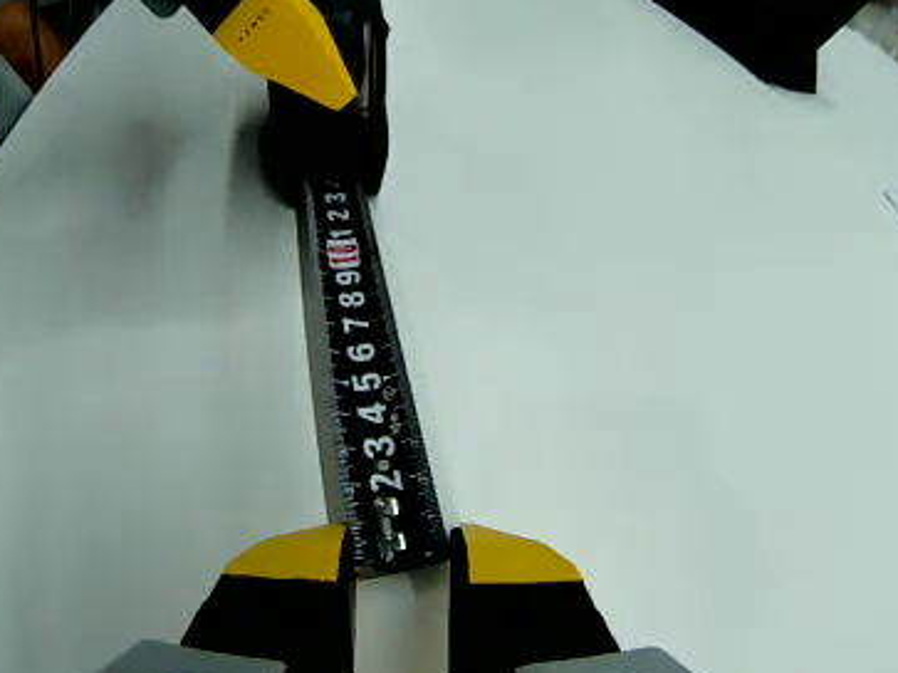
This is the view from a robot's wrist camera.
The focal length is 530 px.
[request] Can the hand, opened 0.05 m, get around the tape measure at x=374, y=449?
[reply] Yes
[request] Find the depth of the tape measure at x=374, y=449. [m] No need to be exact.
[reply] 0.12 m
